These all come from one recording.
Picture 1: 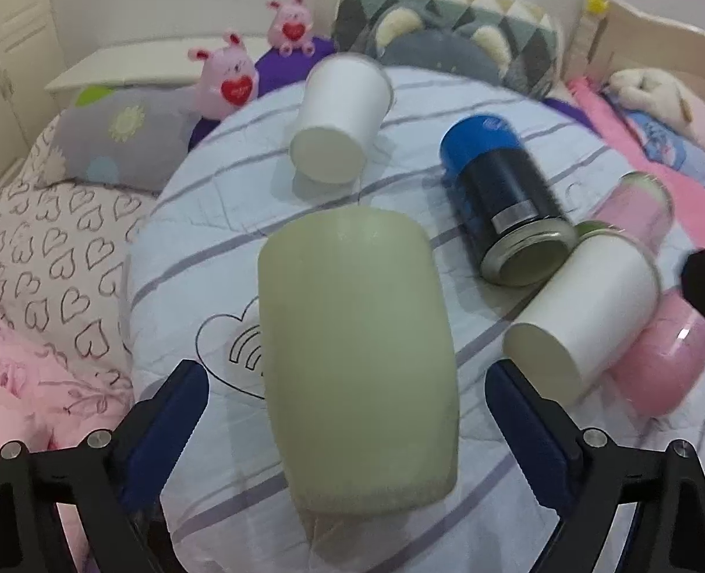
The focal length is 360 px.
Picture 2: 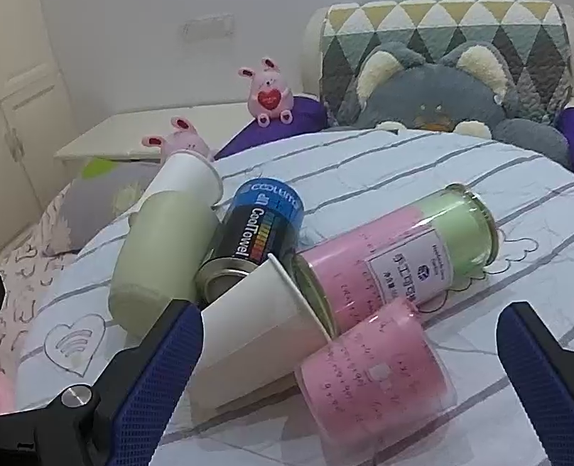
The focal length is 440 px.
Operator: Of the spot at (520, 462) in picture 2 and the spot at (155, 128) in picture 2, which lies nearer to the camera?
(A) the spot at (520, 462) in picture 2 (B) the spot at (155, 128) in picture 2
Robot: A
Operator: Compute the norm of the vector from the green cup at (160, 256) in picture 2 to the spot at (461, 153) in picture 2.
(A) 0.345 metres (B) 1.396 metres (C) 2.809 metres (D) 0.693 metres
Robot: A
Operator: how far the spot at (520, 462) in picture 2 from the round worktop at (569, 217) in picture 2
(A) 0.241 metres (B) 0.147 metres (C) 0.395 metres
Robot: A
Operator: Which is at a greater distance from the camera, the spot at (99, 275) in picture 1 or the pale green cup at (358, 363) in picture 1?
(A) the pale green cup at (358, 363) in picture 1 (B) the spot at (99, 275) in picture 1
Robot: B
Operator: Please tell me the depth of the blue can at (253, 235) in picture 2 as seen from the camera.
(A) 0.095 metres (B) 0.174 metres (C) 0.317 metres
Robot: C
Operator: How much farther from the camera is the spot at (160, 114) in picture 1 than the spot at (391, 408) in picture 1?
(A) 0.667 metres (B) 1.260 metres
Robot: A
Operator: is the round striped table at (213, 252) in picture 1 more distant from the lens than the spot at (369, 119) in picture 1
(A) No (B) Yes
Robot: A
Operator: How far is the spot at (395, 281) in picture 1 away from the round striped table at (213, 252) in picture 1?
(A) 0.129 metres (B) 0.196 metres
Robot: A
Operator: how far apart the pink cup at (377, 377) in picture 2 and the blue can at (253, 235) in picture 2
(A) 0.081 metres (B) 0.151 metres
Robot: B
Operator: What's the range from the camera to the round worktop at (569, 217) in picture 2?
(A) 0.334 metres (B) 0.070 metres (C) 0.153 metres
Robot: A
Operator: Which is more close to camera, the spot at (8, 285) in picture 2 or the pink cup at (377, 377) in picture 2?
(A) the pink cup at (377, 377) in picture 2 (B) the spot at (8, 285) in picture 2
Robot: A
